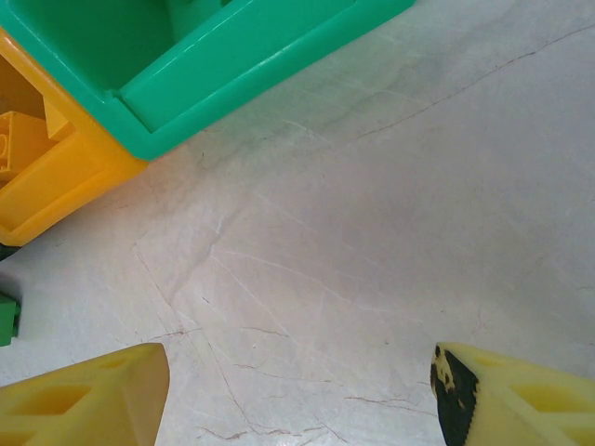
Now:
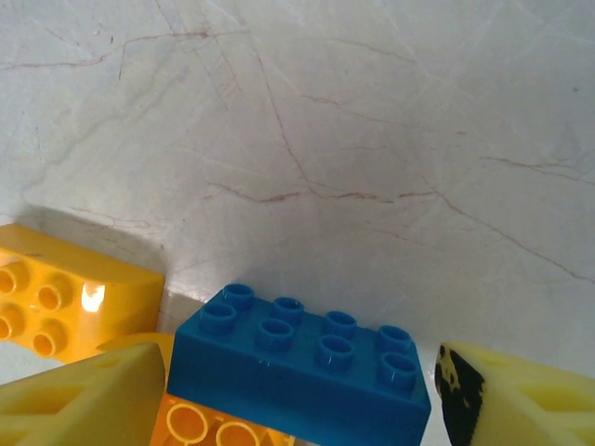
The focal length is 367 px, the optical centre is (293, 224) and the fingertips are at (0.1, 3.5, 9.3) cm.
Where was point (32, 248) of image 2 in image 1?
out of view
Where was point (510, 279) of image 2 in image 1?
out of view
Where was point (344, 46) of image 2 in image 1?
[249, 331]
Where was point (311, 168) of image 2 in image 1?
[249, 413]
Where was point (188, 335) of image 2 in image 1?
out of view
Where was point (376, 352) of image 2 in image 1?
out of view
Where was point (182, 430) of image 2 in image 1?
out of view
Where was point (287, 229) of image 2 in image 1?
out of view
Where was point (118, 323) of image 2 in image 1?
out of view
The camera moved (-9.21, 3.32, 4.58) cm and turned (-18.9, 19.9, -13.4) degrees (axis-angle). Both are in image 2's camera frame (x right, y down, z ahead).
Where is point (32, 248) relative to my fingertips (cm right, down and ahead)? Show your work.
Same point in image 1: out of view, so can't triangulate
Depth by eye ≈ 11.9 cm
Right of the camera = (x − centre x) × depth / focal length = (32 − 293) × 11.9 / 367 = -8.5 cm
Down from the camera = (y − centre y) × depth / focal length = (248 − 224) × 11.9 / 367 = 0.8 cm
From the fingertips = (right, down, depth) − fingertips = (-8.5, 0.8, 11.9) − (0.1, 3.5, 9.3) = (-8.6, -2.7, 2.6) cm
Between the fingers? no
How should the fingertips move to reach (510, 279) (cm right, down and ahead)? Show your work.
Same point in image 1: out of view, so can't triangulate
Depth by eye ≈ 10.4 cm
Right of the camera = (x − centre x) × depth / focal length = (510 − 293) × 10.4 / 367 = 6.1 cm
Down from the camera = (y − centre y) × depth / focal length = (279 − 224) × 10.4 / 367 = 1.6 cm
From the fingertips = (right, down, depth) − fingertips = (6.1, 1.6, 10.4) − (0.1, 3.5, 9.3) = (6.0, -1.9, 1.1) cm
Between the fingers? no
